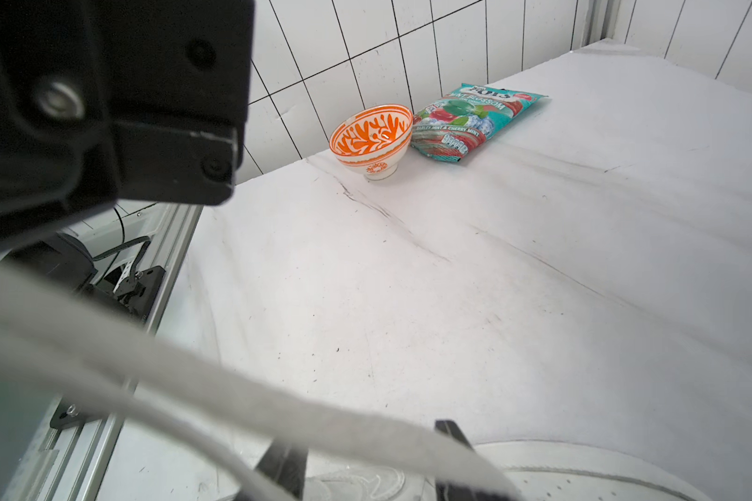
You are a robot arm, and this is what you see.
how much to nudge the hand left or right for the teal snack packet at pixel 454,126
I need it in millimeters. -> It's 109 millimeters right.
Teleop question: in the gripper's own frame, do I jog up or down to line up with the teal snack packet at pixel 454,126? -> Move the gripper up.
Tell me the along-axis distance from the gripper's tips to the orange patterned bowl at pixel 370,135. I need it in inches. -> Around 16.4 inches to go.
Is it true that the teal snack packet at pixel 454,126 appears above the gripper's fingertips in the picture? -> Yes.
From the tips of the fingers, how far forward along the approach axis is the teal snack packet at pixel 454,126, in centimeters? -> Around 37.7 centimeters forward.
